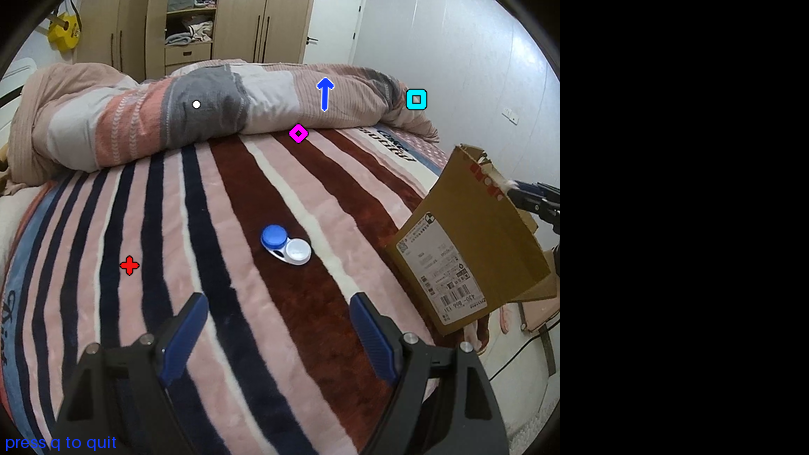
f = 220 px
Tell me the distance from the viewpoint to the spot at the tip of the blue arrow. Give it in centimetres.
Roughly 50.0 cm.
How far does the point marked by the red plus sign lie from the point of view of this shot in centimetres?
Close to 21.8 cm.
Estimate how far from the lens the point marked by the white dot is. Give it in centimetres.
About 35.5 cm.
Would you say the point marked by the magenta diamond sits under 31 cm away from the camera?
no
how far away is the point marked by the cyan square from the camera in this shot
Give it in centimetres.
It's roughly 61.8 cm from the lens.
